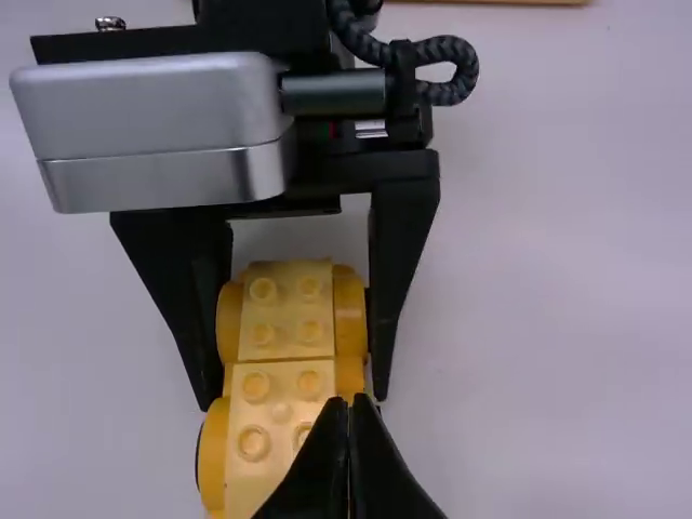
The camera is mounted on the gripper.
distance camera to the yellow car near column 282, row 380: 134 millimeters
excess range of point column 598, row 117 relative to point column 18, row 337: 102 millimeters
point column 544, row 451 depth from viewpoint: 163 millimeters
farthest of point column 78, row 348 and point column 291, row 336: Point column 78, row 348
